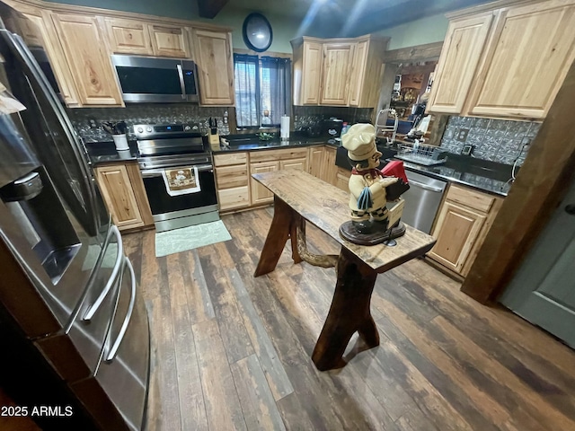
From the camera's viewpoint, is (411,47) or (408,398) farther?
(411,47)

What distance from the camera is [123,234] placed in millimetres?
2732

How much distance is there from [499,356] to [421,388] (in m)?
0.66

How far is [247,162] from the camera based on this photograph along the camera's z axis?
9.91 feet

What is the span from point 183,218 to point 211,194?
465mm

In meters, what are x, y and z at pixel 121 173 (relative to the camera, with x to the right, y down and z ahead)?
(-1.77, -0.45, 2.44)

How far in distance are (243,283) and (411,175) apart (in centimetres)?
193

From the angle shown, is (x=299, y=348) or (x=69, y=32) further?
(x=69, y=32)

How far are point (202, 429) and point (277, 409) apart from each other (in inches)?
15.4

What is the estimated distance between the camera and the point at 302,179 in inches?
73.8

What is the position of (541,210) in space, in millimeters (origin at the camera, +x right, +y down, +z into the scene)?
(1725, -34, 1548)

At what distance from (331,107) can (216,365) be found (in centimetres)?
387

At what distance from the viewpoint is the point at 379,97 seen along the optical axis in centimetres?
318

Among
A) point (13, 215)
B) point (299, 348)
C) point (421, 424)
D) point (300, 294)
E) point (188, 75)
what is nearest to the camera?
point (13, 215)

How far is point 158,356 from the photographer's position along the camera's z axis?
149 cm

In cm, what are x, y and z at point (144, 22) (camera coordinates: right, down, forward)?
(-144, -193, 228)

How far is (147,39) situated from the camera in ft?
7.70

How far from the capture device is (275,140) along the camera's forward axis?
3.48m

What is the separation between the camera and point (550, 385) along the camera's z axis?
138 cm

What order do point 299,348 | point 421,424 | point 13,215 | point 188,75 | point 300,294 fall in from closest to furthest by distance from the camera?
1. point 13,215
2. point 421,424
3. point 299,348
4. point 300,294
5. point 188,75

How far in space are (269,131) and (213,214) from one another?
161 cm

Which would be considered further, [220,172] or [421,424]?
[220,172]

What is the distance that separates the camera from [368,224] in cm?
110
